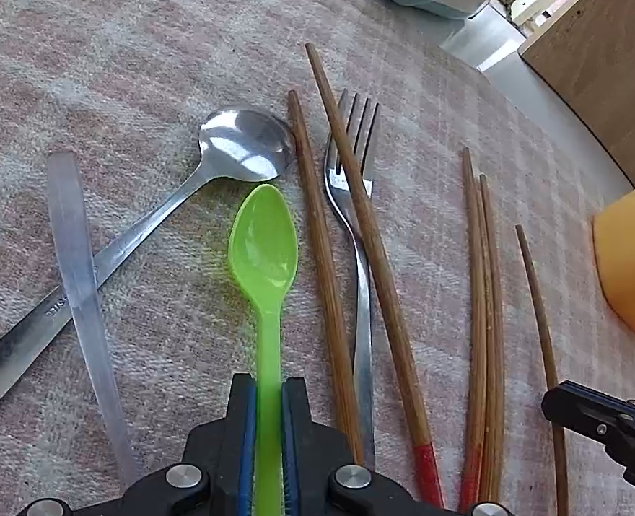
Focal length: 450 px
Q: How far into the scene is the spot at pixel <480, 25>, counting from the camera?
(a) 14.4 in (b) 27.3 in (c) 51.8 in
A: a
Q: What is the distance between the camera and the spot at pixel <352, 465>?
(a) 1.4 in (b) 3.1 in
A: b
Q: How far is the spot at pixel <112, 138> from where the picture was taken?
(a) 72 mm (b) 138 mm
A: b
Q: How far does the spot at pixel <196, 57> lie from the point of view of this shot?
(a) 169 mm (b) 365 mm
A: a
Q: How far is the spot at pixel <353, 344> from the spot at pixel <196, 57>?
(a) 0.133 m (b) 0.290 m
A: a
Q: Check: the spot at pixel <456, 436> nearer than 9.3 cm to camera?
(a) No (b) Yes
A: a
